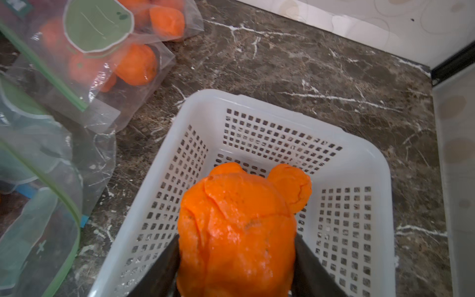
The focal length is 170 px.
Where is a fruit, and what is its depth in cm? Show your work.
Position in the image: (167, 17)
Endpoints: (151, 23), (185, 23)
Size in the image = 185 - 151 = 34 px
Real size ≈ 6.9 cm
Depth = focal length · real size / size in the image = 170 · 6.9 / 34 = 34.5 cm
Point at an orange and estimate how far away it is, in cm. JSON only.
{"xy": [289, 180], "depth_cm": 22.1}
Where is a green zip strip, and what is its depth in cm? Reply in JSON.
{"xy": [81, 105], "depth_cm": 25.0}
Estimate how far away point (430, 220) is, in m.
0.29
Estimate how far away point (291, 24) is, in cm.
43.4
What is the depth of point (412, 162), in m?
0.33
